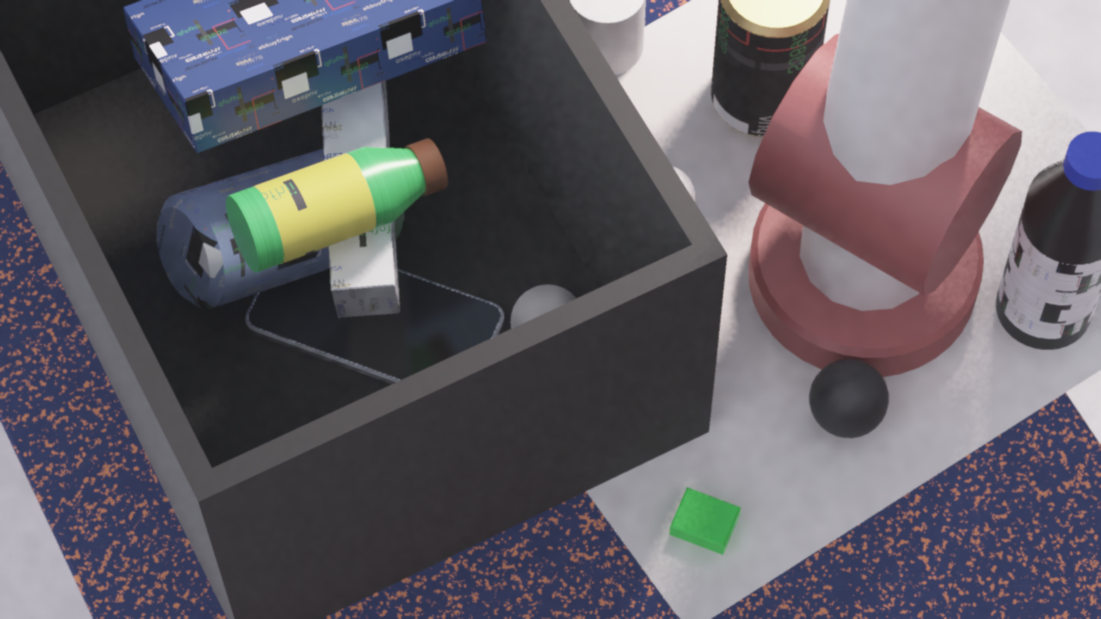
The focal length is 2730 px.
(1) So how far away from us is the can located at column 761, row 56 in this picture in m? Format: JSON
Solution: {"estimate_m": 1.62}
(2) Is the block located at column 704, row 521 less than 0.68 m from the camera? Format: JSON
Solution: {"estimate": false}
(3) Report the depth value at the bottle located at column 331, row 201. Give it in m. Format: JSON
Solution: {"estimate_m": 1.50}
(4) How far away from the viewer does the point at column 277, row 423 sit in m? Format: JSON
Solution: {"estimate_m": 1.61}
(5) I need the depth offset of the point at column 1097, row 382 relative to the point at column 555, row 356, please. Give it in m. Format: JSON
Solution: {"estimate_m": 0.94}
